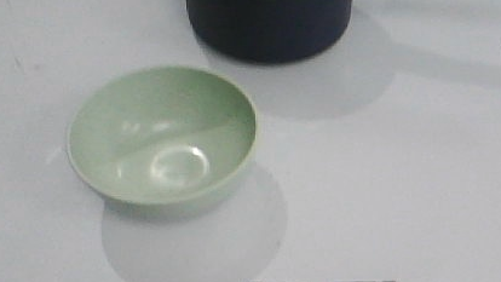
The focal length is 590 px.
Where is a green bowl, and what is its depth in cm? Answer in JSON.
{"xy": [165, 136], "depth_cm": 50.3}
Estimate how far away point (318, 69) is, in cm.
56.0
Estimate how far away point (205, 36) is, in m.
0.562
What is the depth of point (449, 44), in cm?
59.1
